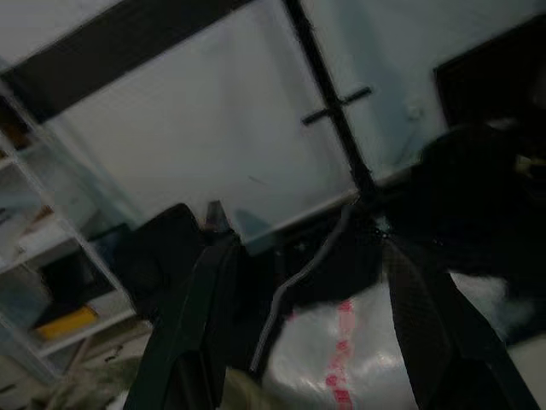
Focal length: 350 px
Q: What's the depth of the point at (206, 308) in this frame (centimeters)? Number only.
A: 7.7
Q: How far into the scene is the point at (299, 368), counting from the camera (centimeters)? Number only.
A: 82.4
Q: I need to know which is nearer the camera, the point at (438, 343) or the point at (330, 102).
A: point at (438, 343)
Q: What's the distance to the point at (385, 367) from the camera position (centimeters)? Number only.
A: 73.2
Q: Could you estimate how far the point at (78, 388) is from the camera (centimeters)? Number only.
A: 73.5
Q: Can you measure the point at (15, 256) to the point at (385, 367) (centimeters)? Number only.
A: 140.2
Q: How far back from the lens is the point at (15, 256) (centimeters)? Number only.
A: 136.4
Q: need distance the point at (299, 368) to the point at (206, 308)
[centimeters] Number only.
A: 83.8
